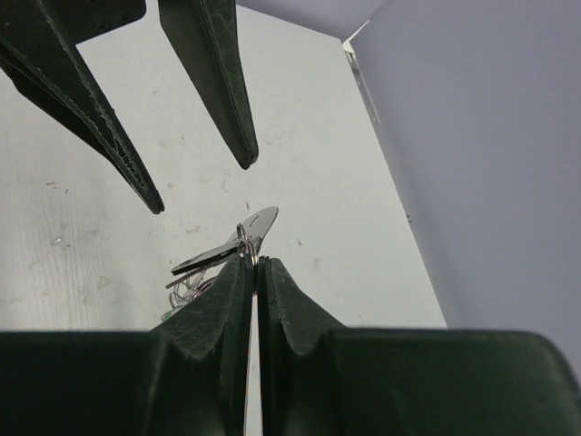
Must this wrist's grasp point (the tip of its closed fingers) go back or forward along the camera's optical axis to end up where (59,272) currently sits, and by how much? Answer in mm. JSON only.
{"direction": "forward", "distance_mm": 208}

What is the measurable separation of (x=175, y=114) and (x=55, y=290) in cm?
27.2

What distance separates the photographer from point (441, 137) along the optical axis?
74.5 centimetres

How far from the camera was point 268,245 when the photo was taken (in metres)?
0.53

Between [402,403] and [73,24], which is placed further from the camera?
[73,24]

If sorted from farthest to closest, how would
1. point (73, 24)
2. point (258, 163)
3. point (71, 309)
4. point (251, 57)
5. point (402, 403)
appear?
1. point (251, 57)
2. point (258, 163)
3. point (71, 309)
4. point (73, 24)
5. point (402, 403)

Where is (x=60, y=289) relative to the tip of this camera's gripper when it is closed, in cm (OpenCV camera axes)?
(-20.1, 4.9, 20.4)

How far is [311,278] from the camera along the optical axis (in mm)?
552

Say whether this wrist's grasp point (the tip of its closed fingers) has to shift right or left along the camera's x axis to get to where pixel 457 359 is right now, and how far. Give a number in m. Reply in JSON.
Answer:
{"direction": "right", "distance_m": 0.027}

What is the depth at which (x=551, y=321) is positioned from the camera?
24.40 inches

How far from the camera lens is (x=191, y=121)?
528mm

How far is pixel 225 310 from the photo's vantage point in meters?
0.09

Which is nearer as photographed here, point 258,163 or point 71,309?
point 71,309

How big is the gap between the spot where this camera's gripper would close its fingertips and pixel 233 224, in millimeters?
361

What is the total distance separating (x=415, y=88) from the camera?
0.78m

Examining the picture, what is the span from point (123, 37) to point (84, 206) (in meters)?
0.26

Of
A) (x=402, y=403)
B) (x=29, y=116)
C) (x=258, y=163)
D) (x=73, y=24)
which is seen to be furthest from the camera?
(x=258, y=163)

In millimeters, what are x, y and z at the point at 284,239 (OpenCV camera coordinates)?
(-9, 30, 549)

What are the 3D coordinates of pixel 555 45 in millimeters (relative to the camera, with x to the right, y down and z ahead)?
(386, -252, 599)

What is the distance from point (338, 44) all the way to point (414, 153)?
0.966 ft

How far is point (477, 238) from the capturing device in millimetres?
703

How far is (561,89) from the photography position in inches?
23.42

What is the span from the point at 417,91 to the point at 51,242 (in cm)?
68.5

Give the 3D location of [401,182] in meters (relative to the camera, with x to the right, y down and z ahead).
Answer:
(0.220, -0.071, 0.800)

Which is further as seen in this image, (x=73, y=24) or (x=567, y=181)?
(x=567, y=181)

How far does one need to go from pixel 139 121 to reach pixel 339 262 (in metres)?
0.34

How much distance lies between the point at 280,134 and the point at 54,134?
327 mm
